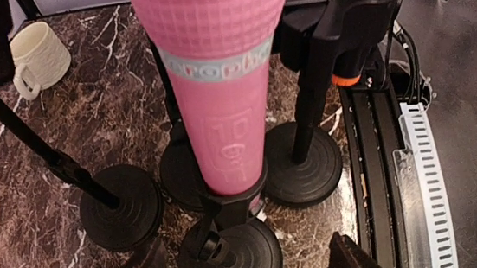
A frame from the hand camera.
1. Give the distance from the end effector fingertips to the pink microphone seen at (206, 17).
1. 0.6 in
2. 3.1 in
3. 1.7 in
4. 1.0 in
2
